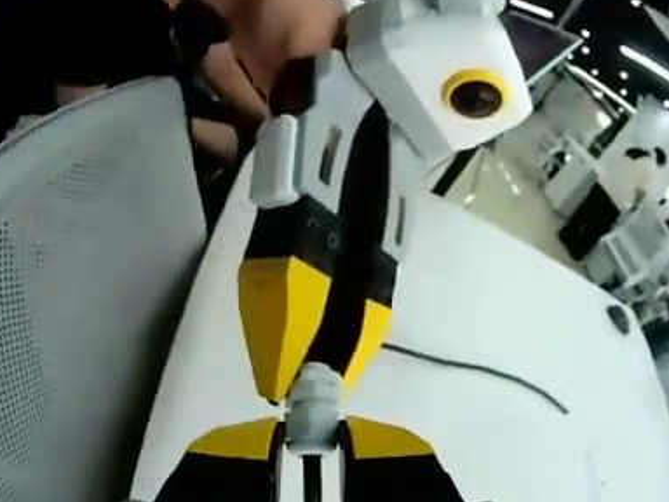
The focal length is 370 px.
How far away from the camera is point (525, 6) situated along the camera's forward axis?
359.2 centimetres

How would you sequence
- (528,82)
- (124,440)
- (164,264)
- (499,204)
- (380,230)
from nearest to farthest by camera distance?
(380,230), (124,440), (164,264), (528,82), (499,204)

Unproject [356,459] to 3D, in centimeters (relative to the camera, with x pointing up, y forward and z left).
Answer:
(-5.1, 8.0, -0.6)

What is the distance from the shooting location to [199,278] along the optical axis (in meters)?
0.315

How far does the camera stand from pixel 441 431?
324 mm

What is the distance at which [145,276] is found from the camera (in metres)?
0.265

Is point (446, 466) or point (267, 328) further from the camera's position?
point (446, 466)

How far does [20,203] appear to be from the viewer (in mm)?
144

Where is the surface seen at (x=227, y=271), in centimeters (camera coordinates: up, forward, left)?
(-1.9, 33.5, 10.0)

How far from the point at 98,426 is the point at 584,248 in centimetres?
360.0

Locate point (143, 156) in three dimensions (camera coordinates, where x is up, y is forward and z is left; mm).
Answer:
(71, 241, 141)

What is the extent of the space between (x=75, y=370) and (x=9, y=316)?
0.217 feet

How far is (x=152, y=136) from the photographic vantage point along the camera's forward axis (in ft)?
0.801

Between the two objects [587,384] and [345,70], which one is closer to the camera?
[345,70]

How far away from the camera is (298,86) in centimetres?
12.9

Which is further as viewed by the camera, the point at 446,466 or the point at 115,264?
the point at 446,466

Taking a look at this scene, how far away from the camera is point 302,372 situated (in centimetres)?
11.9

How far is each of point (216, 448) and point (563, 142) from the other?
4.617 m

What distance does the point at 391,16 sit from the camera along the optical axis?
116mm

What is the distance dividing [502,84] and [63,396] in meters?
0.289

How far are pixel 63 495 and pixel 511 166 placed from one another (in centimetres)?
446.1

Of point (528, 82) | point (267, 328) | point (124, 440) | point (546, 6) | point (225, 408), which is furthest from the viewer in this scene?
point (546, 6)

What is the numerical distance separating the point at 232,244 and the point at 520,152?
188.36 inches
